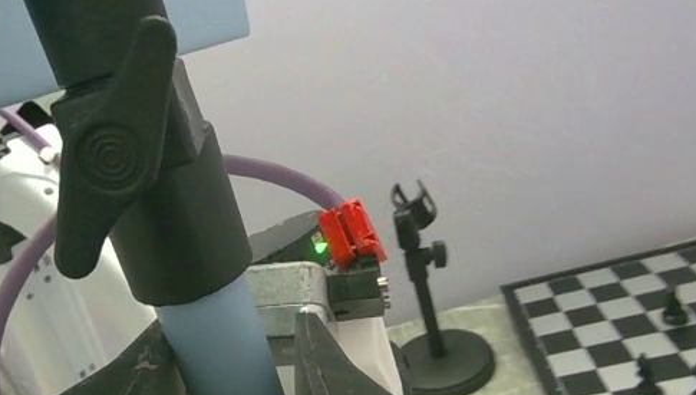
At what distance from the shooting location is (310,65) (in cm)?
74.8

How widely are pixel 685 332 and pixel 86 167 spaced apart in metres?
0.65

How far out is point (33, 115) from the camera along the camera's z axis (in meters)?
0.39

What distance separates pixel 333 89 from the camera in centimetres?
76.0

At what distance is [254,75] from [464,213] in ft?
1.04

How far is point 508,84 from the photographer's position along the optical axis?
78.5cm

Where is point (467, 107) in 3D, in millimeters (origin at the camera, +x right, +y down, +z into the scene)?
(140, -107, 786)

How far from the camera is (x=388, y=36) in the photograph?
0.75 meters

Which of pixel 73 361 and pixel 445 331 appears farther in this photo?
pixel 445 331

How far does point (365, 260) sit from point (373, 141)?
1.952 feet

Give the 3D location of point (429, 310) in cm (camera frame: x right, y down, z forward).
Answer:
(8.6, 12.2, 67.7)

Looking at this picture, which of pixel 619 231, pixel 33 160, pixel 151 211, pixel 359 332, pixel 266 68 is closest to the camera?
pixel 151 211

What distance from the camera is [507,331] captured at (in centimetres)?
73.9

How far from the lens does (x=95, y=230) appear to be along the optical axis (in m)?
0.10

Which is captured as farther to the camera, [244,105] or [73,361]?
[244,105]

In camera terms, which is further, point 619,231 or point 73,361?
point 619,231

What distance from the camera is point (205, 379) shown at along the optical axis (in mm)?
114

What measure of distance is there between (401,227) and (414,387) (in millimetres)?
171

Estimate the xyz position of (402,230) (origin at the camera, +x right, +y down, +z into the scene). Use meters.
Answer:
(0.053, 0.034, 0.645)

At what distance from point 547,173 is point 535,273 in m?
0.14

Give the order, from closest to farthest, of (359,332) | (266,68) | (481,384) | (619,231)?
(359,332)
(481,384)
(266,68)
(619,231)

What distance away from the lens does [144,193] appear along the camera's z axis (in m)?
0.10

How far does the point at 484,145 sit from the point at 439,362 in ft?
0.91
